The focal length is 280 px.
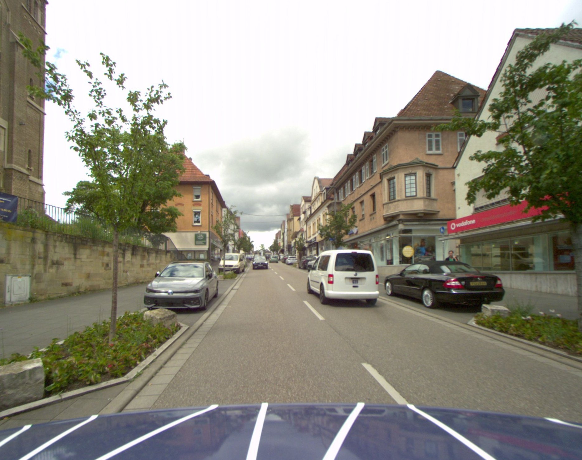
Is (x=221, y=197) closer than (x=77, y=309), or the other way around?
(x=77, y=309)

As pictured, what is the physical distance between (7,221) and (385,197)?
20.1 meters

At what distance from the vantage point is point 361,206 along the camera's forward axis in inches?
1079

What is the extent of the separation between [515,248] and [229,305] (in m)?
13.0

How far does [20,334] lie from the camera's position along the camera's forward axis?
5.42m

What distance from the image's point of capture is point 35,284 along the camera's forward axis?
28.1 feet

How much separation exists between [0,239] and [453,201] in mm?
23016

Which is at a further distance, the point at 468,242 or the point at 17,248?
the point at 468,242

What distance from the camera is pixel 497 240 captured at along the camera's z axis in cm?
1392

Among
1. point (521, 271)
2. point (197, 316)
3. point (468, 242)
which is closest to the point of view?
point (197, 316)

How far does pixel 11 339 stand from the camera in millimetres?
5029

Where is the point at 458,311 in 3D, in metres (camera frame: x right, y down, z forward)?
(4.95, 2.48, 8.80)

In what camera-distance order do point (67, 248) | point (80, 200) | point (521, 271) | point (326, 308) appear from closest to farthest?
point (326, 308)
point (67, 248)
point (521, 271)
point (80, 200)

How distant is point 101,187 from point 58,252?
7.43 meters

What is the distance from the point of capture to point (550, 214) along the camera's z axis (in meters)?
5.50

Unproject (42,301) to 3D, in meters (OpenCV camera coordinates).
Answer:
(-8.52, 2.41, 8.74)

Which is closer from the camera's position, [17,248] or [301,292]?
[17,248]

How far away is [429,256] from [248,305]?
14.9 metres

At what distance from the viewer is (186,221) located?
36085 mm

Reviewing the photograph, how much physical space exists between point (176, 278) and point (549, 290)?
13831 mm

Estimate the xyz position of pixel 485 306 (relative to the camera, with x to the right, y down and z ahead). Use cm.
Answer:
(502, 202, 775)

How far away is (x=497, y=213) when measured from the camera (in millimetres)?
12737

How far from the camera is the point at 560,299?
34.9ft
